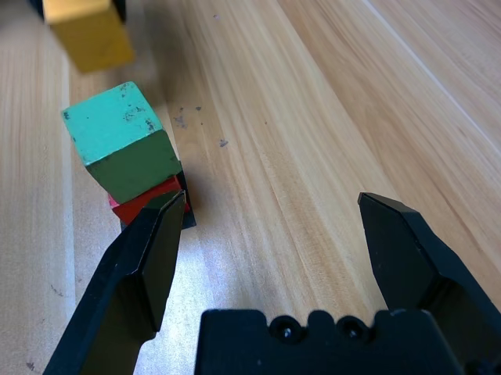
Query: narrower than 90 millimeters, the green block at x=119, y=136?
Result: yes
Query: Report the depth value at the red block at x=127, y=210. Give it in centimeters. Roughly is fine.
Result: 18 centimeters
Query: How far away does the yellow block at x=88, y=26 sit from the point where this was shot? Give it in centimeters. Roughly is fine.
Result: 20 centimeters
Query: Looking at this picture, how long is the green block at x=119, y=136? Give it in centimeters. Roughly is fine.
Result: 6 centimeters
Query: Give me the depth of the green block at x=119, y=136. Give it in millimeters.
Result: 147 millimeters
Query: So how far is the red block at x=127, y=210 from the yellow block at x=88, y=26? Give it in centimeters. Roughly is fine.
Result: 13 centimeters
